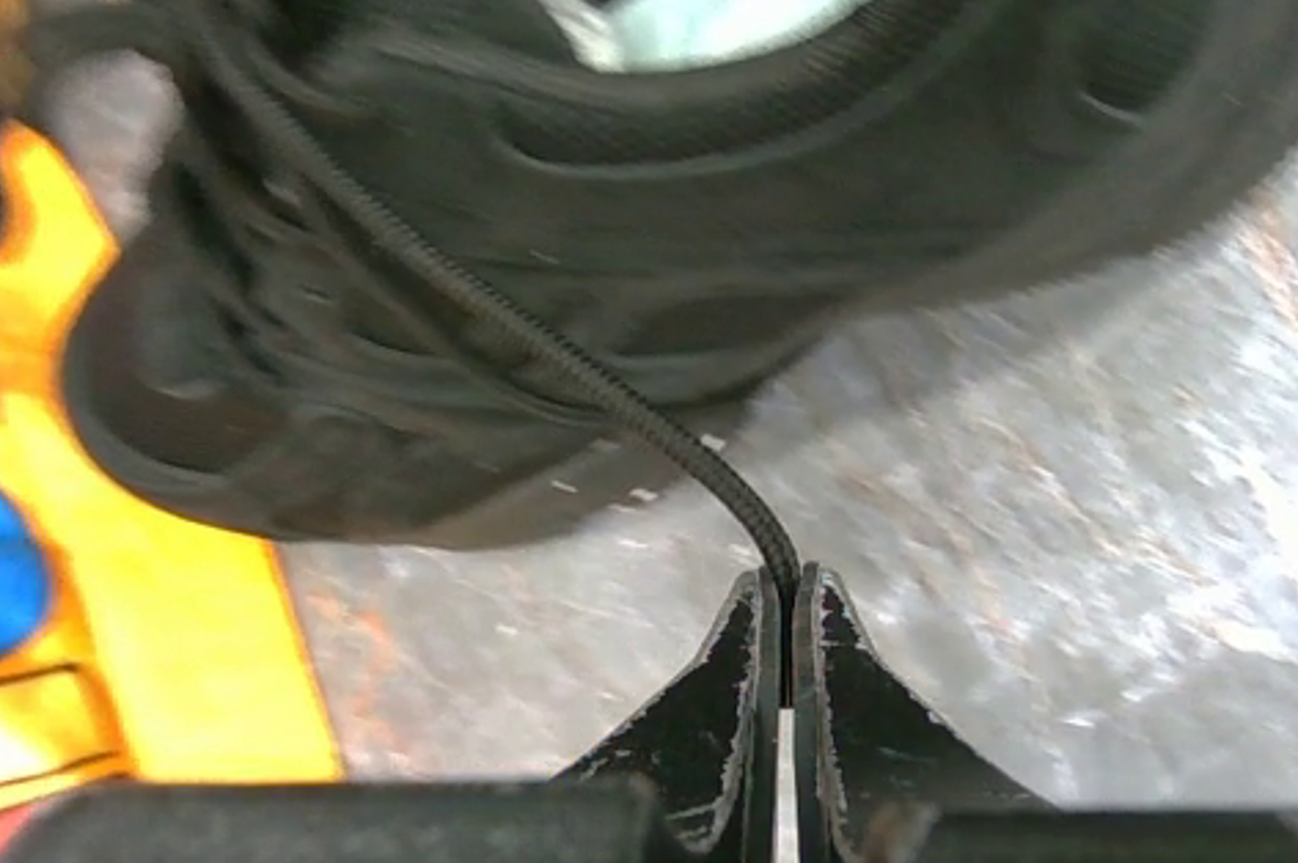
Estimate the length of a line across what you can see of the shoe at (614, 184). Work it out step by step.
Actual size ≈ 18.9 cm
Endpoints: (152, 184), (1252, 184)
Apparent size = 1252 − 152 = 1100 px
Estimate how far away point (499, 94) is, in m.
0.137
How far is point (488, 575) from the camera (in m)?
0.273
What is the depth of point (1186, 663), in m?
0.205
